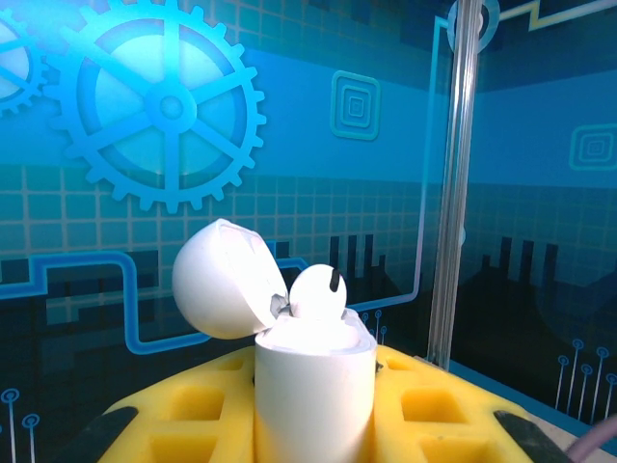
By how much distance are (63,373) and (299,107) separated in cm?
51.4

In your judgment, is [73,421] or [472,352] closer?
[73,421]

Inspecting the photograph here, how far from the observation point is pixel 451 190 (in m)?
0.832

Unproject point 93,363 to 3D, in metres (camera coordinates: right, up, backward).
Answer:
(-0.287, -0.177, -0.498)

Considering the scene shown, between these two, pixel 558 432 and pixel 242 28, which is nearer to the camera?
pixel 242 28

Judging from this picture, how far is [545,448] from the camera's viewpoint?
5.8cm

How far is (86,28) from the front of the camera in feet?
1.479

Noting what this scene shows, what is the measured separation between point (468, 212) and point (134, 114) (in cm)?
68.2

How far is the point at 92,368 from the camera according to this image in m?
0.497

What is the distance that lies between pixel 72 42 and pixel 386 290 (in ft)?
2.180

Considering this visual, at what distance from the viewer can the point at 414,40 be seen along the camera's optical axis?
744 millimetres

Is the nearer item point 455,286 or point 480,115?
point 480,115

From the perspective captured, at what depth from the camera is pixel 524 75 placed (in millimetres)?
715

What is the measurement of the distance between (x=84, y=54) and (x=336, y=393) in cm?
53.6

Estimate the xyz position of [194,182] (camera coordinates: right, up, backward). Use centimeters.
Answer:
(-16.7, 7.0, -54.7)

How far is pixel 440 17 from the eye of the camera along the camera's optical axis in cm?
77.4

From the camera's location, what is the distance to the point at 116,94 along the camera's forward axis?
0.477m

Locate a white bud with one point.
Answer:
(318, 292)
